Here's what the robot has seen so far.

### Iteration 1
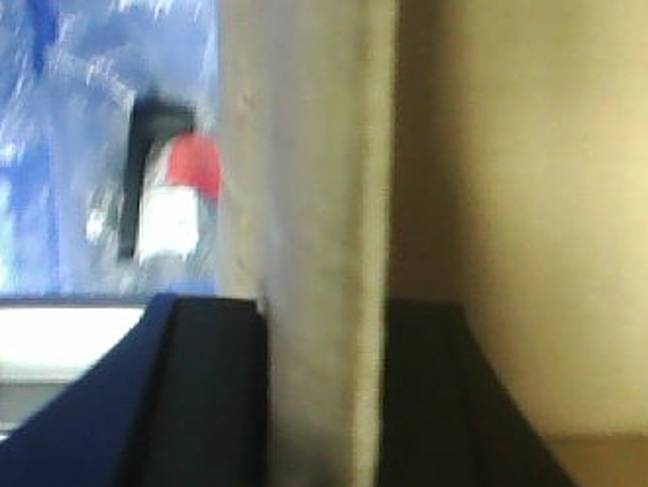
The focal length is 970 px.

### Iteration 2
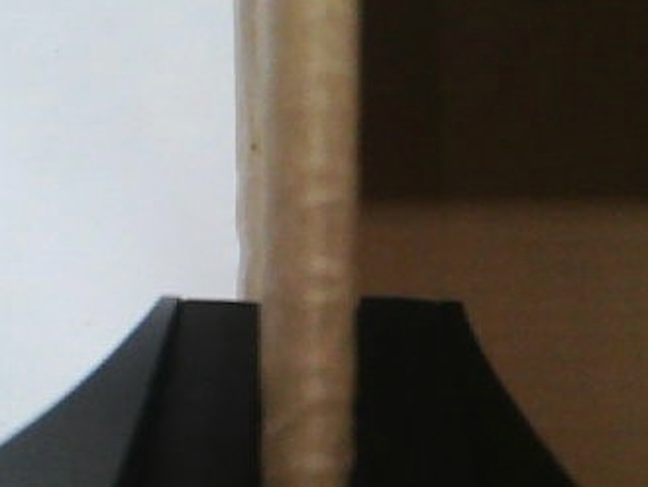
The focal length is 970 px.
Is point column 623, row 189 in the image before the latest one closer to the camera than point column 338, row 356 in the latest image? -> nope
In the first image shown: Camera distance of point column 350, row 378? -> 3.3 inches

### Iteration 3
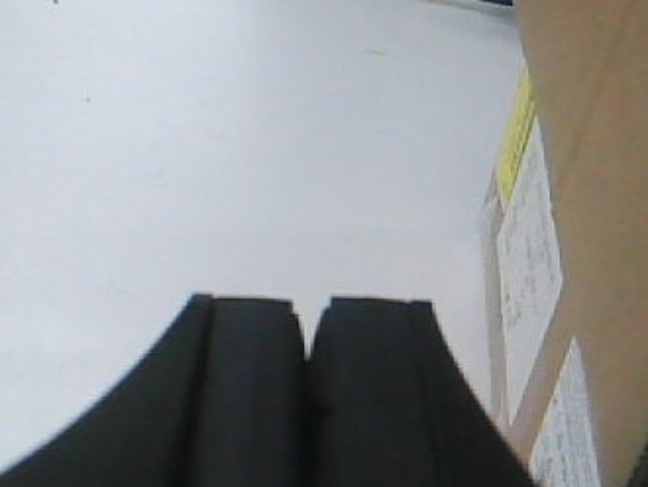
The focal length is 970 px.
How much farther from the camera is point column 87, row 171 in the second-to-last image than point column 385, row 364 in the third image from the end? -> 9.0 inches
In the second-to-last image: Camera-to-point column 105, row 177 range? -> 13.2 inches
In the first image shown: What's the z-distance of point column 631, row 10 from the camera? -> 12.3 inches
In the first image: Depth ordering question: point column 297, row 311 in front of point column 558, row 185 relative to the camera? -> yep
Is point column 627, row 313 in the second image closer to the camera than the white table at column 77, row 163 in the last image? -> yep
